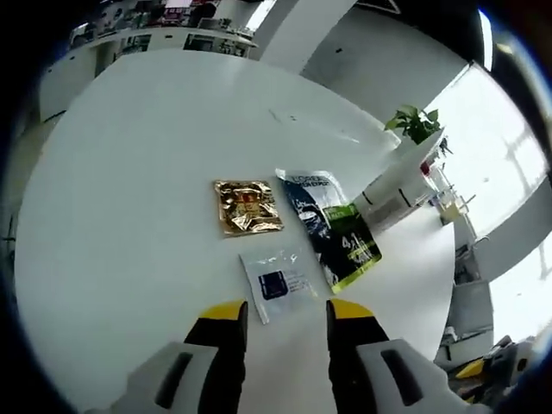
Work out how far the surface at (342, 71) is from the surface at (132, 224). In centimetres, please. About 302.6cm.
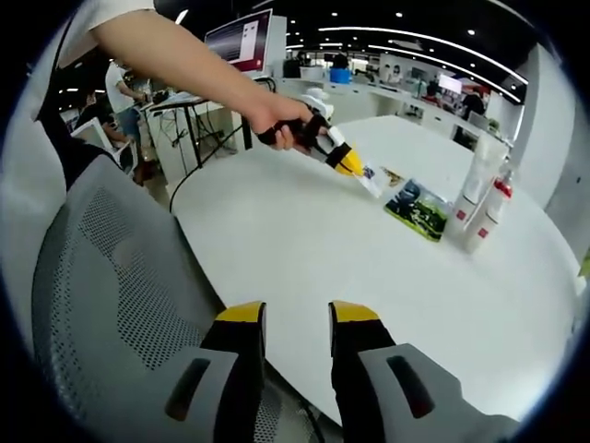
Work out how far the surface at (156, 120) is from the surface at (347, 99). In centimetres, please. About 242.6cm.
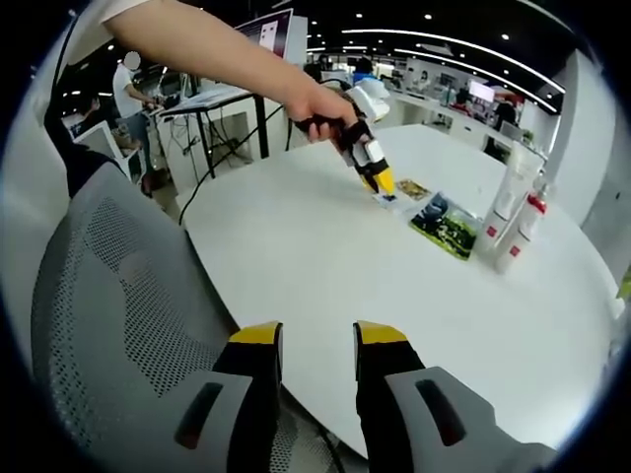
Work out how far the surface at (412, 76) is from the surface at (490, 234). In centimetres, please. About 578.5cm.
